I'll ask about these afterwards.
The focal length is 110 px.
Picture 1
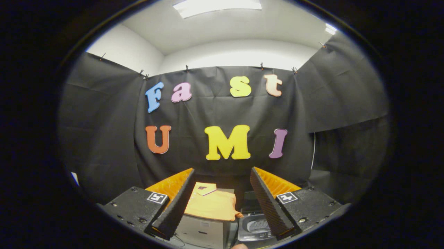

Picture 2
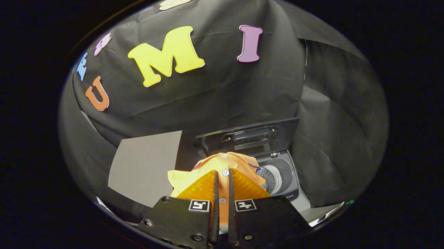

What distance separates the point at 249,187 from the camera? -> 87 mm
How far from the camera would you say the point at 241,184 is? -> 94 mm
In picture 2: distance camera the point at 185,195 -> 73 mm
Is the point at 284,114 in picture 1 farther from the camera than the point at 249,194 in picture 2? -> Yes
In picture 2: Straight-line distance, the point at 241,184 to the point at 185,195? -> 54 mm
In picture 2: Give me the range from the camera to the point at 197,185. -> 91 mm
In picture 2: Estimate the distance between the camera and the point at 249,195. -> 75 mm
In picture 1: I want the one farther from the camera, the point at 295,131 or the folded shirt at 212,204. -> The point at 295,131
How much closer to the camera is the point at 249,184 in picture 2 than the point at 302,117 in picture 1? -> 623 mm
